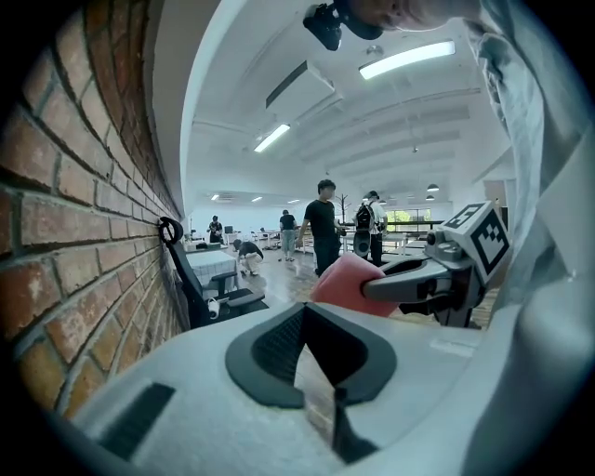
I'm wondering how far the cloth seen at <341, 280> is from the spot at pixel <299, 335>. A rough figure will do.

0.1 meters.

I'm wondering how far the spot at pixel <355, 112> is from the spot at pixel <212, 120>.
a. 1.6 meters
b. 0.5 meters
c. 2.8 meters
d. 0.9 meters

c.

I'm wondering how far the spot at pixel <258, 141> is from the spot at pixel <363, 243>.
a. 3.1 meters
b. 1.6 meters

a.

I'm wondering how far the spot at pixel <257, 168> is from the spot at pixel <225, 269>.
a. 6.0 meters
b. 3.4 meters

b.

